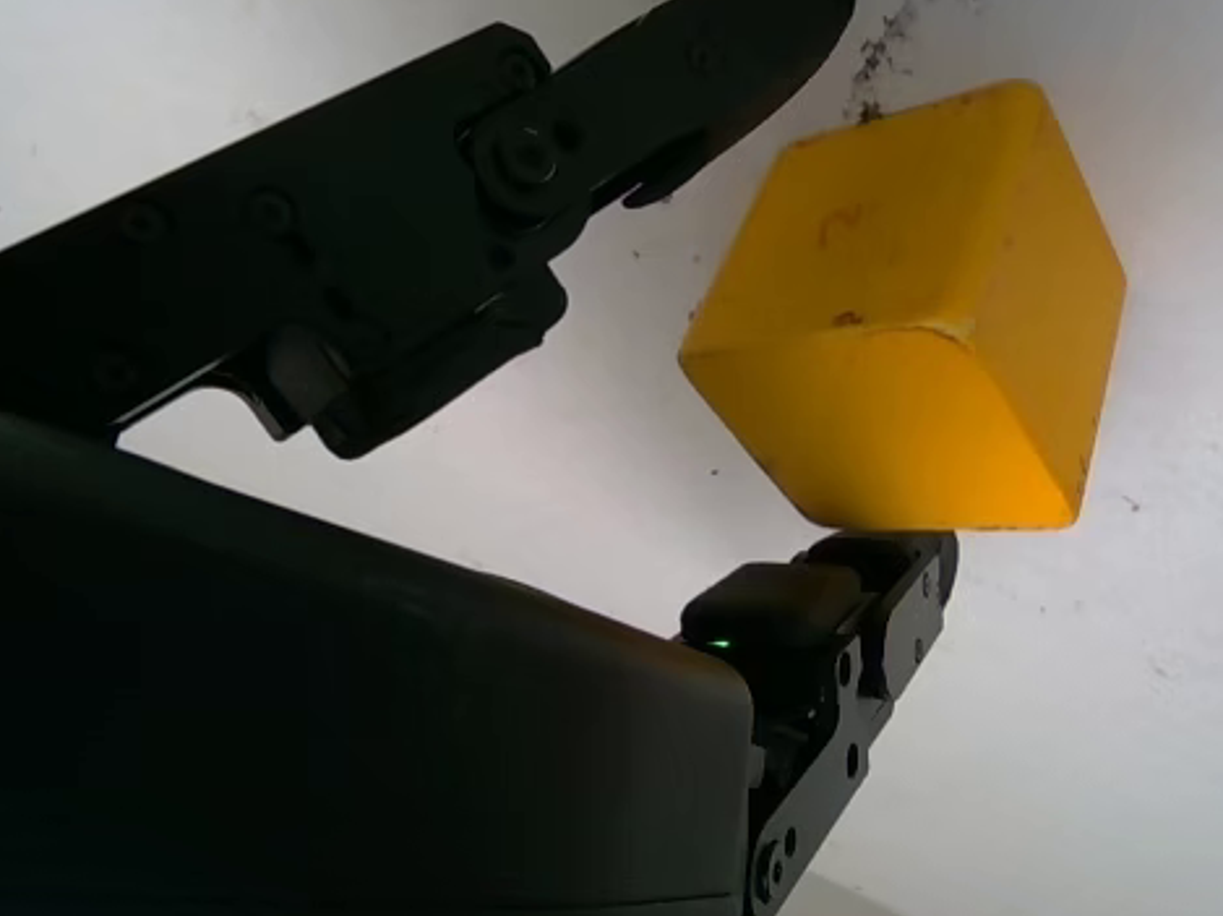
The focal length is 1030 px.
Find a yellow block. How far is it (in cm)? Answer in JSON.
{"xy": [916, 309], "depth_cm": 12.8}
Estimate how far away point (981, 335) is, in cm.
12.7
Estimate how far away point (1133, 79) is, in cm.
14.4
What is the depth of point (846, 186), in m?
0.157
